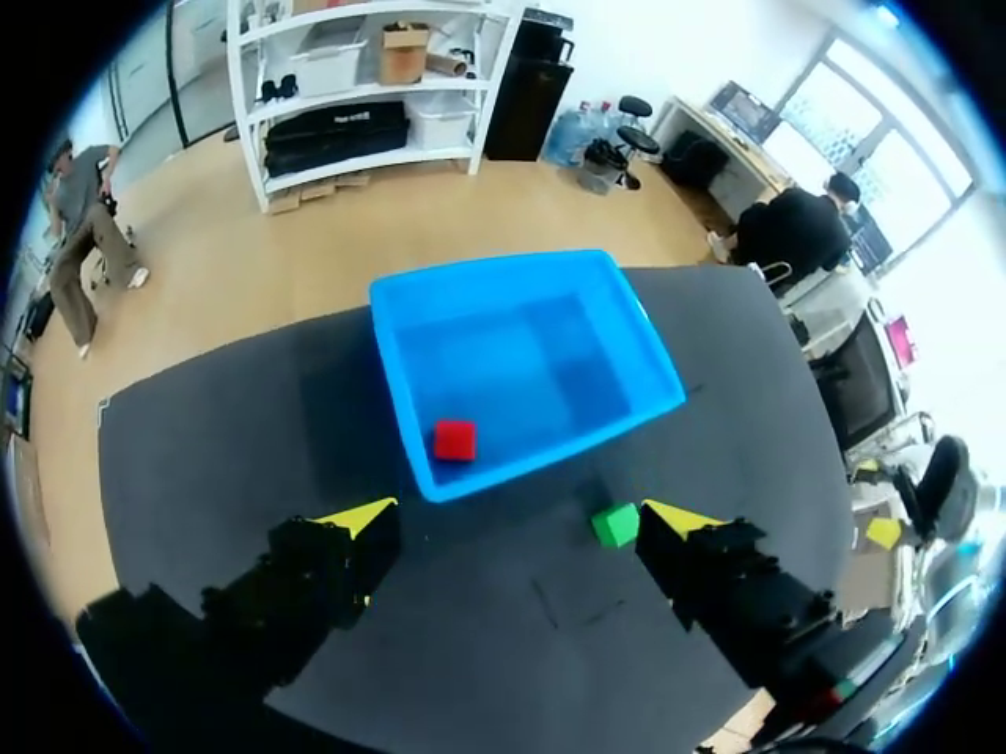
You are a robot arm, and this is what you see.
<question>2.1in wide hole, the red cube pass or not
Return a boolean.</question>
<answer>true</answer>
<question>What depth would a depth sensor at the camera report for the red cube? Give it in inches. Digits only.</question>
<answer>9</answer>
